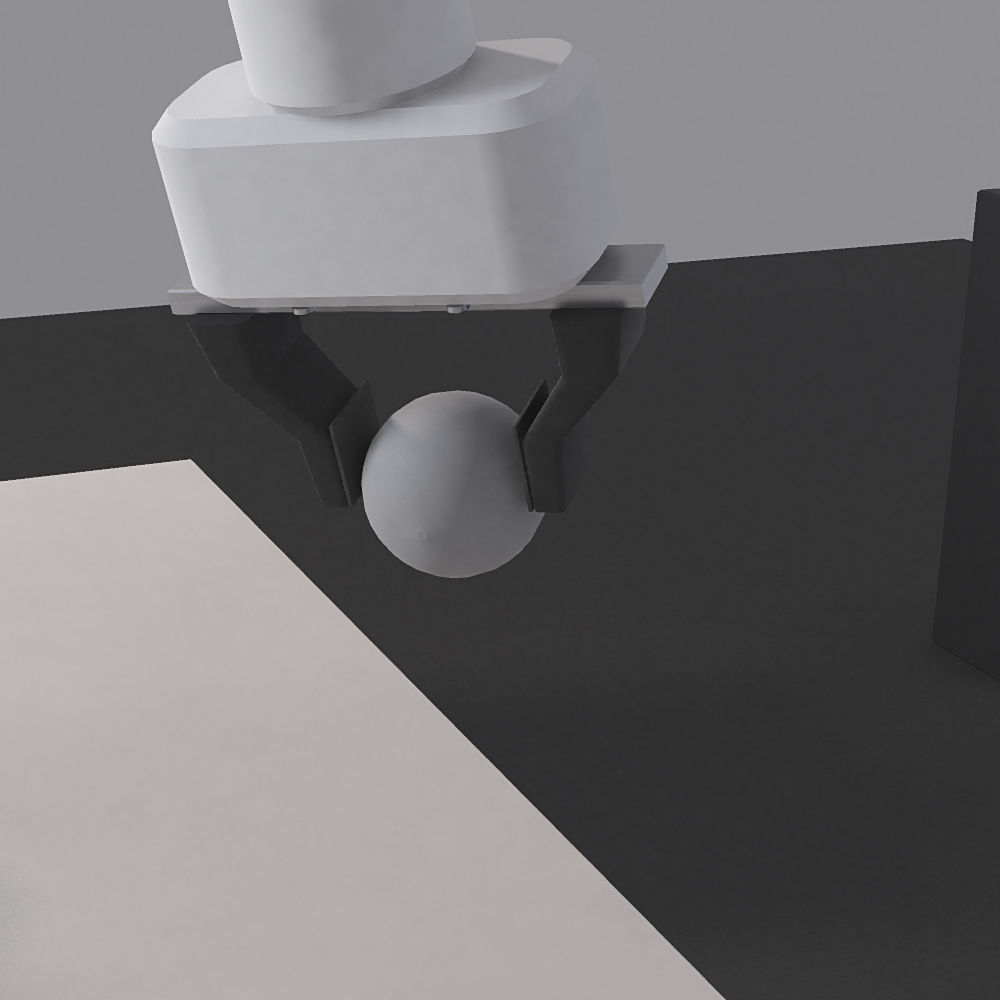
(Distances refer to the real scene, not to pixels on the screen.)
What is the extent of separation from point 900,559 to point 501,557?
3167mm

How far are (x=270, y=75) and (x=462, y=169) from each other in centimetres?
4.1

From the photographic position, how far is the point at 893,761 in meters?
2.75

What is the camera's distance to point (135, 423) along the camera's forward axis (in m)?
4.20

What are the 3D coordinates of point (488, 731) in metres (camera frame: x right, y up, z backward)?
(-0.017, -0.334, -2.811)

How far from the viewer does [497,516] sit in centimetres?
41.5

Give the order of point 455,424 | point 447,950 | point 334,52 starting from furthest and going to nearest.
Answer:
point 447,950 → point 455,424 → point 334,52

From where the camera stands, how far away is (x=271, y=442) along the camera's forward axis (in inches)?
160.91

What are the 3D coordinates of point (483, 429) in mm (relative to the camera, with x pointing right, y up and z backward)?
(-4, 15, -416)

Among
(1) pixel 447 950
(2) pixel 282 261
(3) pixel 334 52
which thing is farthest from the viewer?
(1) pixel 447 950

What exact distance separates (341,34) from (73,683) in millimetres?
464

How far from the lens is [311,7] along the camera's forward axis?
355 mm

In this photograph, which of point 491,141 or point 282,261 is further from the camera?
point 282,261

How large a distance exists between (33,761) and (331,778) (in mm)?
109

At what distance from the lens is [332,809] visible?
67.6cm

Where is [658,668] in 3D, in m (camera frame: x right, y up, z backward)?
(0.247, -0.263, -3.032)

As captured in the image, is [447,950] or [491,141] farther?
[447,950]

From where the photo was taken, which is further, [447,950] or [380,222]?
[447,950]

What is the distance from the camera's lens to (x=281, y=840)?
2.149 ft

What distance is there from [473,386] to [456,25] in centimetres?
415.7

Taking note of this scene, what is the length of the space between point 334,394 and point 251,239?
5.4 centimetres

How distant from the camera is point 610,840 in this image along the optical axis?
251.7 cm

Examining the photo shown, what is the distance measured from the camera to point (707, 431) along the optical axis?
13.854 feet
